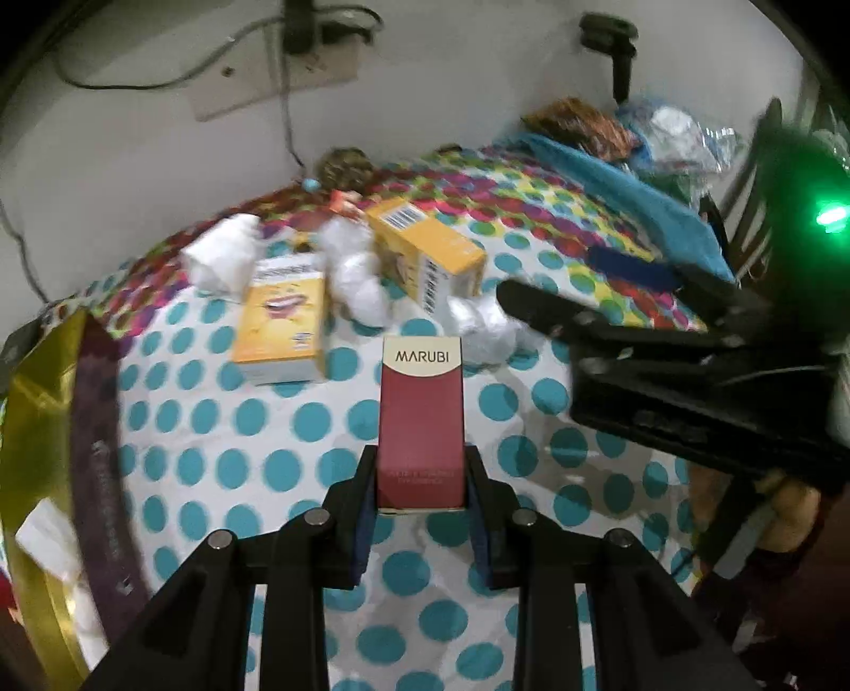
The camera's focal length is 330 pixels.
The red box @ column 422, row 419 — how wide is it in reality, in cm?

approximately 2.8 cm

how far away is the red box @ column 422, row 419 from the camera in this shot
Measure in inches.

approximately 4.2 in

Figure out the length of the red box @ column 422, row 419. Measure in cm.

approximately 6.0 cm

